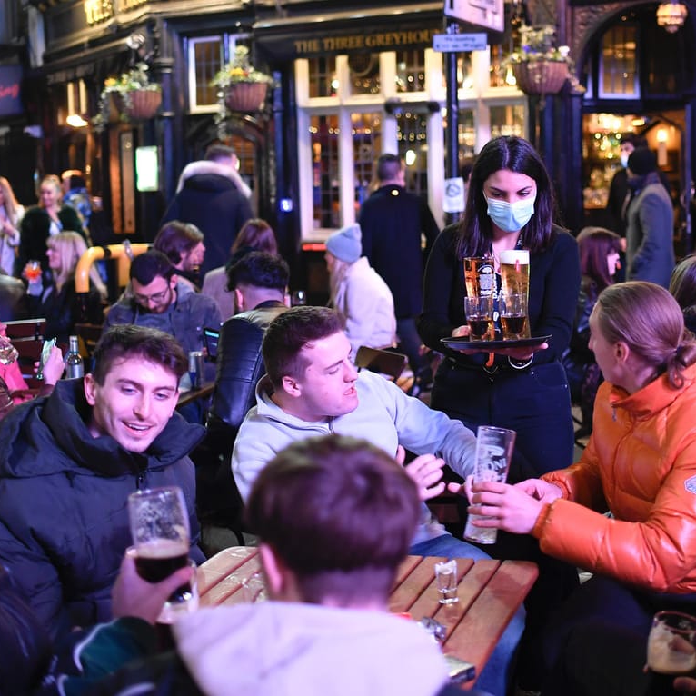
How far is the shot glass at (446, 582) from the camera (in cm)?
300.4
